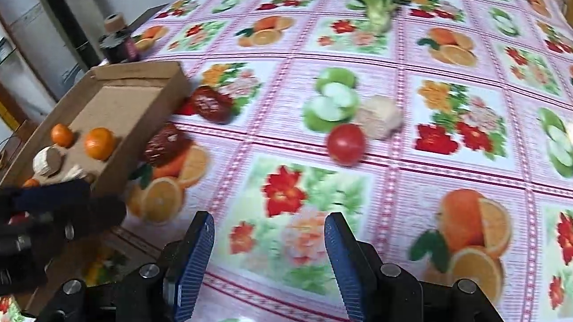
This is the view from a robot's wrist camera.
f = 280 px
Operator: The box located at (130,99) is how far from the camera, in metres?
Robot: 0.327
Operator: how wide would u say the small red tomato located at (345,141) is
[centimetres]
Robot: 2.9
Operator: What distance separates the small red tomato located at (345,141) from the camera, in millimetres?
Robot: 187
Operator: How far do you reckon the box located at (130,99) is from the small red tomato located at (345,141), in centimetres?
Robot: 28.1
